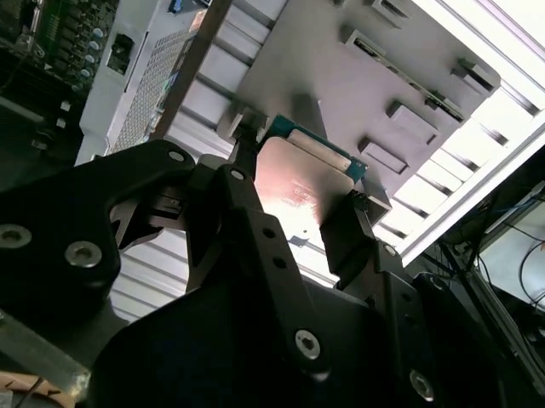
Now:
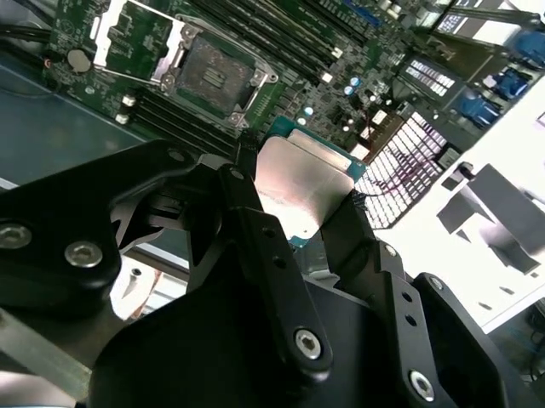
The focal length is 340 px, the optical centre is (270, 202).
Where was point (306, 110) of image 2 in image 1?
[95, 31]
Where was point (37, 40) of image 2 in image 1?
out of view
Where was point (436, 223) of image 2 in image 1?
hidden
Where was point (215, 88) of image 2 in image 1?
out of view
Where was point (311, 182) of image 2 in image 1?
moved
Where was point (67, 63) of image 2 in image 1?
out of view
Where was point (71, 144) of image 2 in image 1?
out of view
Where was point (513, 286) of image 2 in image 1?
hidden
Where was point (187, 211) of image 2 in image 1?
on the gripper
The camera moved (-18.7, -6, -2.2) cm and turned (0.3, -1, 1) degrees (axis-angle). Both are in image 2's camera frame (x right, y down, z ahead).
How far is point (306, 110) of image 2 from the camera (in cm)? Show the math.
In image 1: (95, 31)
Lens distortion: small
With the camera's turn undone = (95, 31) rotated by (-0.3, 1, -1) degrees = (100, 38)
Disparity in x = 100 - 306 = -206 px
Pixels from centre = 100 - 270 = -170 px
Depth = (focal length · move right - pixels from centre · move ahead) / disparity = (340 · (-18.7) - (-170) · (-2.2)) / (-206) = (-6358 - 374) / (-206) = -6732 / (-206) = 32.7 cm
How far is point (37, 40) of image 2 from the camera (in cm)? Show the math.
In image 1: out of view, so can't triangulate
Depth by eye ≈ 31.1 cm
